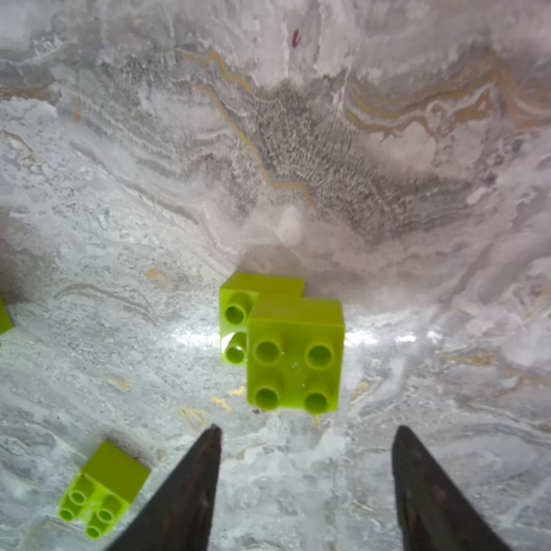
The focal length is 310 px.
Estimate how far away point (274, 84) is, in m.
0.114
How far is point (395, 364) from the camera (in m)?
0.142
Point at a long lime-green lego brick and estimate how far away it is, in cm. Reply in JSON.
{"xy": [107, 483], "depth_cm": 16.1}
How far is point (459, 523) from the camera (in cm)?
6.3
